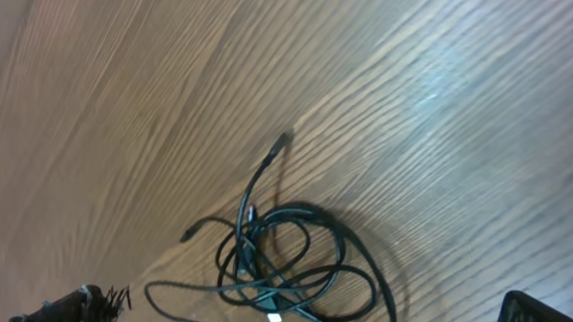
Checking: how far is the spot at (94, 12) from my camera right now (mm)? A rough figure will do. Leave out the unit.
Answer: 478
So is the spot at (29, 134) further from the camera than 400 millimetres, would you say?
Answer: yes
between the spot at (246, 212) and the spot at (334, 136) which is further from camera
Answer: spot at (246, 212)
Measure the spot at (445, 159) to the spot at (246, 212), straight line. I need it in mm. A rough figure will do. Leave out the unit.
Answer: 211
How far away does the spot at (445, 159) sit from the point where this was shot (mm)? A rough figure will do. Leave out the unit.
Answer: 304
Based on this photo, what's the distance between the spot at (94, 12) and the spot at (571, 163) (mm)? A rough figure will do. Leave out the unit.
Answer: 510
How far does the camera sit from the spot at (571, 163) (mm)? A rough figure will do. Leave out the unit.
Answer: 261
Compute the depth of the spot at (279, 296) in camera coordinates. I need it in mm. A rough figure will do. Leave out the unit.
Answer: 416
